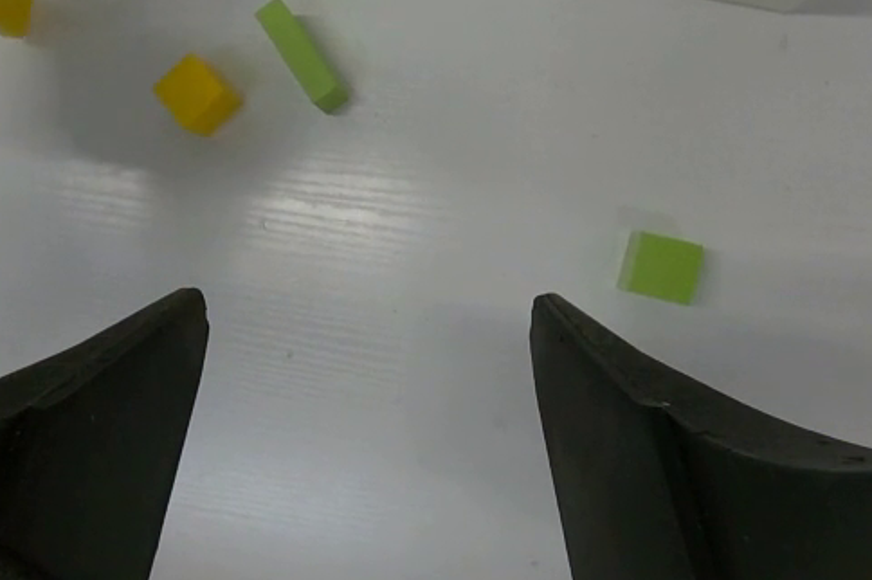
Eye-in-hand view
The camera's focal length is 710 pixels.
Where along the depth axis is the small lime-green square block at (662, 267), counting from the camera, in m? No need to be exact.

About 0.28 m.

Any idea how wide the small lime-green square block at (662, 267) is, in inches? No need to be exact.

1 in

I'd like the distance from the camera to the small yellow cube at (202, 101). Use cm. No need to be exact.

The camera is 31 cm from the small yellow cube at (202, 101).

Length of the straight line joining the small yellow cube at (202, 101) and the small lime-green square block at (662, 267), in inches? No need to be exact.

Estimated: 8 in.

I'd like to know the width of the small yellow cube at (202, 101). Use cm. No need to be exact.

Looks like 3 cm.

